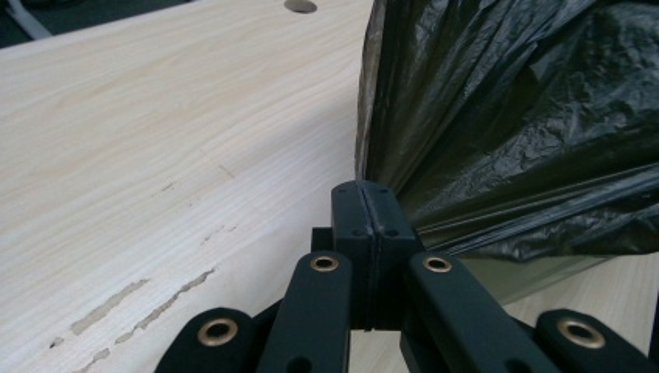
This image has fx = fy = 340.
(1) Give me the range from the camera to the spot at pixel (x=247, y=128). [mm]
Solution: 320
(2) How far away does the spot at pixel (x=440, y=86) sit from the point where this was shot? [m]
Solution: 0.165
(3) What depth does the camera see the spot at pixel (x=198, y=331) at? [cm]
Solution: 5.8
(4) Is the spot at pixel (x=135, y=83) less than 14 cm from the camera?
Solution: No
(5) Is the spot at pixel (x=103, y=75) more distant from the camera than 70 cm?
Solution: No
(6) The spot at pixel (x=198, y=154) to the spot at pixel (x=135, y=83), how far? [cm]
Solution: 12.1
